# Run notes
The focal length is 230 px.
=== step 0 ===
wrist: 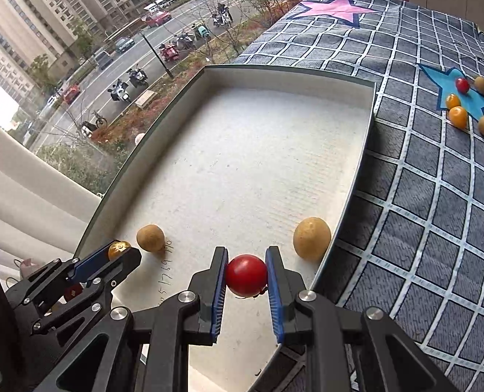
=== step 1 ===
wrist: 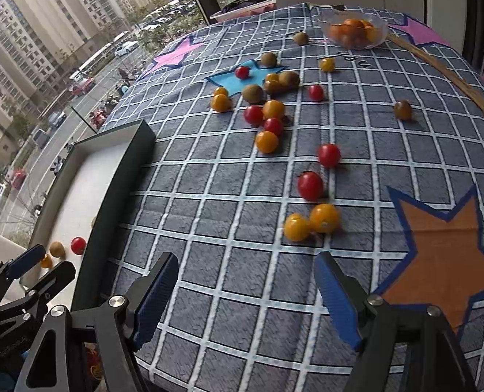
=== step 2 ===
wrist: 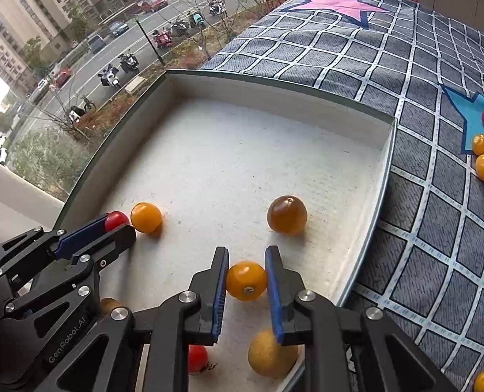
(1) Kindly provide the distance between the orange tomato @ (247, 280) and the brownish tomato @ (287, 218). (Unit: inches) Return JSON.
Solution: {"value_in": 1.6}
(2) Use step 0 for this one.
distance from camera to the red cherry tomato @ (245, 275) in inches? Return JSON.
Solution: {"value_in": 4.1}
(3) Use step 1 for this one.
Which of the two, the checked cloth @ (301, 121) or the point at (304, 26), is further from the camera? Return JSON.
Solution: {"value": "point at (304, 26)"}
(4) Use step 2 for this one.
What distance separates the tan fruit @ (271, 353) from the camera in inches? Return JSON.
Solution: {"value_in": 3.4}
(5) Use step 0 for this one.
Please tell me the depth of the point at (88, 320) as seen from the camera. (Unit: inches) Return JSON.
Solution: {"value_in": 3.6}
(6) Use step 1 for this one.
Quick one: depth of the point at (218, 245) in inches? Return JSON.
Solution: {"value_in": 7.3}
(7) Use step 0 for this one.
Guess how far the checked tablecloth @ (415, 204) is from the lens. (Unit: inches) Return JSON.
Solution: {"value_in": 5.4}
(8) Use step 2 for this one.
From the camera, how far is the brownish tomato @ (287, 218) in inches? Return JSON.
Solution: {"value_in": 4.7}
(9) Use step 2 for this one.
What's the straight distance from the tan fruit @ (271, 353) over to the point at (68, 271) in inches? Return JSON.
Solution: {"value_in": 4.7}
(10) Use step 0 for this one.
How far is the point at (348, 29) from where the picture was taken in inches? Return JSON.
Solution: {"value_in": 10.5}
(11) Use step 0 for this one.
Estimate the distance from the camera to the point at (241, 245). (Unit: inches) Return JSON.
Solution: {"value_in": 6.6}
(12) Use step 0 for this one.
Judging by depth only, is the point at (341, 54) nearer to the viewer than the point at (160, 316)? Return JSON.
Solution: {"value": false}
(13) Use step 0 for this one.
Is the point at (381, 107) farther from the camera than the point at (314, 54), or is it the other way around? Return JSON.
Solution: {"value": "point at (314, 54)"}
